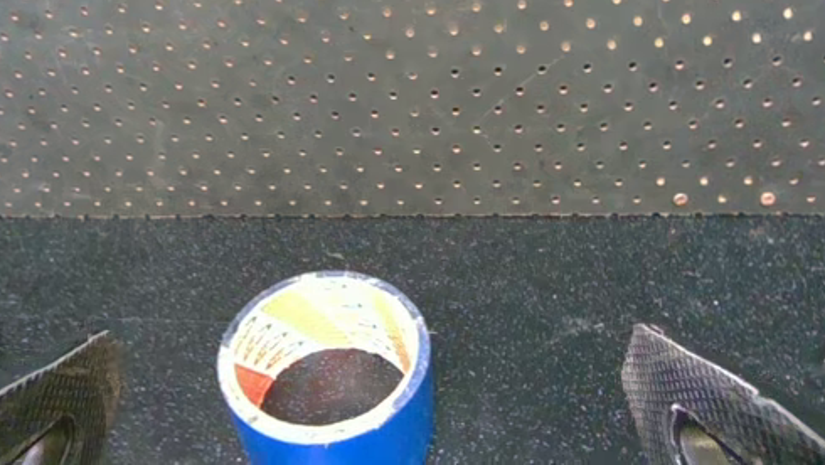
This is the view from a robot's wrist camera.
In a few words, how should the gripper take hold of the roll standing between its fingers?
Grip its outer sides gently.
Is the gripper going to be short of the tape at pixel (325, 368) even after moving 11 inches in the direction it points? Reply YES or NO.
NO
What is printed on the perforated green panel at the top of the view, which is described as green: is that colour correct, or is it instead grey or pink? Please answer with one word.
Grey
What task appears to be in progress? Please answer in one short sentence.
The gripper appears to be approaching a roll of tape to grasp it.
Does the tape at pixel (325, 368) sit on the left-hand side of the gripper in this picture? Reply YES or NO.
YES
